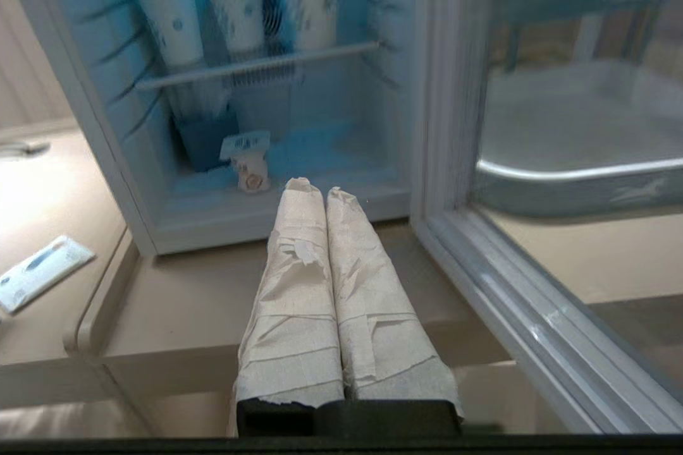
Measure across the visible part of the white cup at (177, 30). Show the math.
Physical size ≈ 5.7 cm
Opposite edges: (153, 34), (199, 27)
Size in the image = sqrt((199 - 153)^2 + (34 - 27)^2) = 47 px
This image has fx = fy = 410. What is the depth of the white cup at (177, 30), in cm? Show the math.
Distance from the camera = focal length * physical size / size in the image = 410 * 5.7 / 47 = 49.7 cm
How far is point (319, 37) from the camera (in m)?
0.477
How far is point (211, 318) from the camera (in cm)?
45.4
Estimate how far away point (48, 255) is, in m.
0.586
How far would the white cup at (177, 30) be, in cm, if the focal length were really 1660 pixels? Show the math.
Distance from the camera = focal length * physical size / size in the image = 1660 * 5.7 / 47 = 201.3 cm
